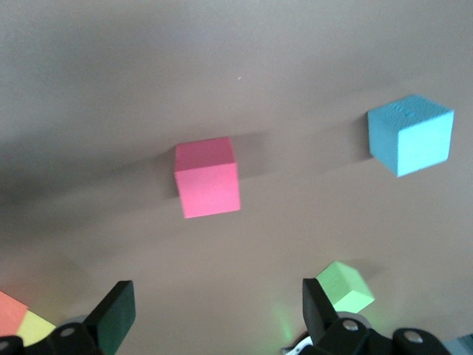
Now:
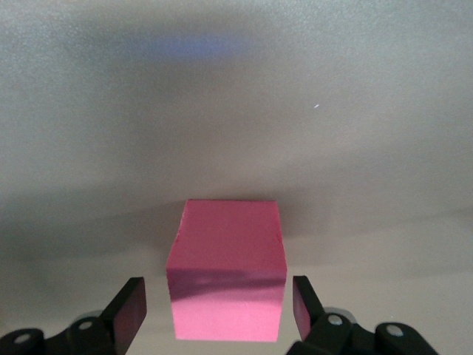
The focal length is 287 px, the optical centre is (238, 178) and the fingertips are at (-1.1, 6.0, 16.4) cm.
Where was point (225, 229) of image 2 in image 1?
[201, 153]
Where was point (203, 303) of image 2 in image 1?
[196, 190]
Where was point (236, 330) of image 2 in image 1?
[217, 205]
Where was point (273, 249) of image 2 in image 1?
[228, 156]
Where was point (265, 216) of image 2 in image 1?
[222, 144]
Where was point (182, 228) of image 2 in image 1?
[178, 157]
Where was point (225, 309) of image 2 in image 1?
[209, 192]
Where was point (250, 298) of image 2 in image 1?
[221, 182]
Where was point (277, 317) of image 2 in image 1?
[237, 192]
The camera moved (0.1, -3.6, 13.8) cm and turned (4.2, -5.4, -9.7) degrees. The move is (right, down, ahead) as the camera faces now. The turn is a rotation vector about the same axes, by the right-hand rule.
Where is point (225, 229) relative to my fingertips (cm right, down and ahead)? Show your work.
In image 1: (201, 153)
Lens distortion: small
Corrected for the turn = (201, 153) rotated by (-4.2, 5.4, 9.7) degrees = (231, 171)
Shift in y = 171 − 229 = -58 px
Pixels from centre = 171 − 178 = -7 px
Depth = (focal length × move down − pixels from centre × move ahead) / shift = (287 × (-3.6) − (-7) × 13.8) / (-58) = (-1033.2 − (-96.6)) / (-58) = -936.6 / (-58) = 16.1 cm
Right of the camera = (x − centre x) × depth / focal length = (225 − 238) × 16.1 / 287 = -0.7 cm
Down from the camera = (y − centre y) × depth / focal length = (229 − 178) × 16.1 / 287 = 2.9 cm
From the fingertips = (right, down, depth) − fingertips = (-0.7, 2.9, 16.1) − (-1.1, 6.0, 16.4) = (0.4, -3.1, -0.3) cm
If I closed now, would that point be between the fingertips? no
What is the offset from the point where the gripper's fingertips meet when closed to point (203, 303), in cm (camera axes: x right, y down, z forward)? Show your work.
In image 1: (196, 190)
Lens distortion: small
Corrected for the turn = (196, 190) rotated by (-4.2, 5.4, 9.7) degrees = (220, 206)
Shift in y = 206 − 303 = -97 px
Pixels from centre = 206 − 178 = 28 px
Depth = (focal length × move down − pixels from centre × move ahead) / shift = (287 × (-3.6) − 28 × 13.8) / (-97) = (-1033.2 − 386.4) / (-97) = -1419.6 / (-97) = 14.6 cm
Right of the camera = (x − centre x) × depth / focal length = (203 − 238) × 14.6 / 287 = -1.8 cm
Down from the camera = (y − centre y) × depth / focal length = (303 − 178) × 14.6 / 287 = 6.4 cm
From the fingertips = (right, down, depth) − fingertips = (-1.8, 6.4, 14.6) − (-1.1, 6.0, 16.4) = (-0.7, 0.4, -1.8) cm
If I closed now, would that point be between the fingertips? yes
